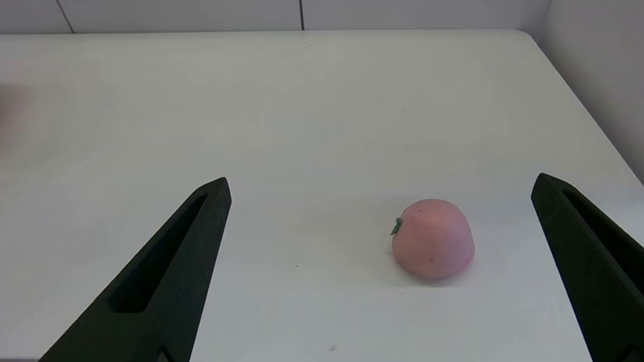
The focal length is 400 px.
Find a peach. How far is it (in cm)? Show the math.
Pixel: (434, 238)
Opposite edges: (420, 201), (442, 279)
Size in pixels = √((442 − 420)² + (279 − 201)²) = 81 px
Physical size ≈ 5.8 cm
Distance from the camera = focal length × physical size / size in pixels = 400 × 5.8 / 81 = 28.6 cm
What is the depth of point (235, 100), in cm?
49.6
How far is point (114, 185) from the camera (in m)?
0.378
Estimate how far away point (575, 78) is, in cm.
53.6
